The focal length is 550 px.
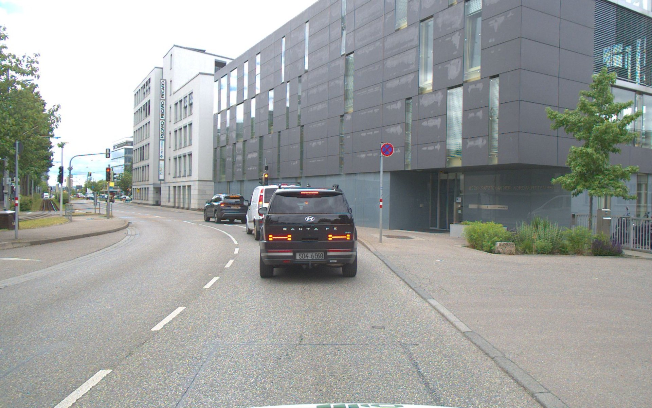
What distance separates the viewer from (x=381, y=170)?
27.6m

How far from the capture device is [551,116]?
56.4 ft

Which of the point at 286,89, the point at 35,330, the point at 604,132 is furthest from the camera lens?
the point at 286,89

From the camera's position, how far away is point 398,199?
89.8ft

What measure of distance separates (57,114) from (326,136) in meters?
17.0

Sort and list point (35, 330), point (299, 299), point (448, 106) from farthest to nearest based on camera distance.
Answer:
point (448, 106) > point (299, 299) > point (35, 330)

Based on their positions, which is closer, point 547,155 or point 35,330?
point 35,330

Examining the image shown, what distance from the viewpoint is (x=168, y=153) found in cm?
7608

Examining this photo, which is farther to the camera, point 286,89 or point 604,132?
point 286,89

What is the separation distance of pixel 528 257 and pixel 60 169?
33.8 metres

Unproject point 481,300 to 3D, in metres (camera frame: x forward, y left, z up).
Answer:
(8.14, -2.22, -1.41)

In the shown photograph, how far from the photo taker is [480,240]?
55.8ft

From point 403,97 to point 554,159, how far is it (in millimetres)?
7924

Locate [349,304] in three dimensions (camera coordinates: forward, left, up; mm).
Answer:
(7925, -269, -1434)

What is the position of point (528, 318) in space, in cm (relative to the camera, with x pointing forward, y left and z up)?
(703, -253, -144)

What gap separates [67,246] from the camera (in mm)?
17603

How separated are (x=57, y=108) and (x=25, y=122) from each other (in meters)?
1.16

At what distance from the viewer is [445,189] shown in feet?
94.1

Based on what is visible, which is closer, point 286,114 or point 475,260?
point 475,260

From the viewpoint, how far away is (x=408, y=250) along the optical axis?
51.1ft

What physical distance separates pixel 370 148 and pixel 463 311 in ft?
70.7

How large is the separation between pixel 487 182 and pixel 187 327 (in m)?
20.8

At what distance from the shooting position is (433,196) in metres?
28.4
